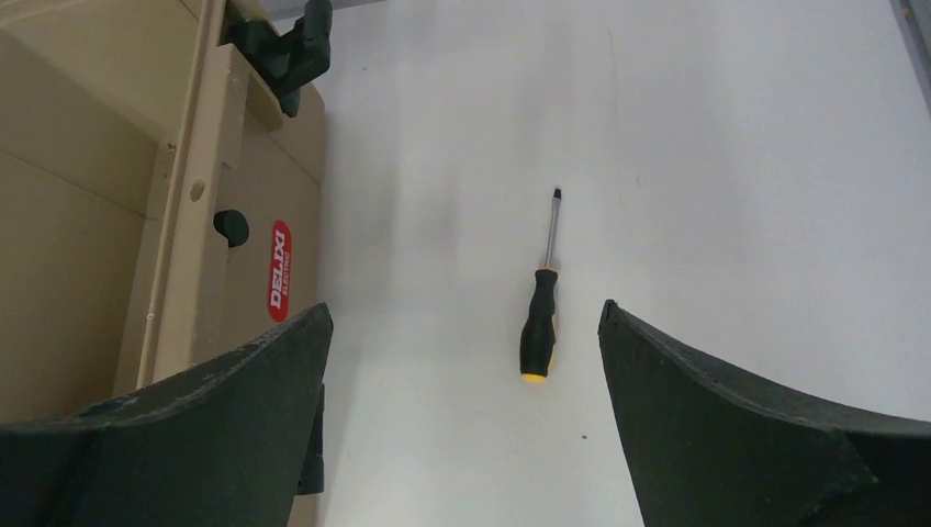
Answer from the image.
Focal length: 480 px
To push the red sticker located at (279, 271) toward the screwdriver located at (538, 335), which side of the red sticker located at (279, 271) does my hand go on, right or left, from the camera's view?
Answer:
Left.
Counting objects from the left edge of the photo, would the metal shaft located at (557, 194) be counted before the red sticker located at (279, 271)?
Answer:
No.
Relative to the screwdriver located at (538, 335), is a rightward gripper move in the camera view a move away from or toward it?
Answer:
Toward.
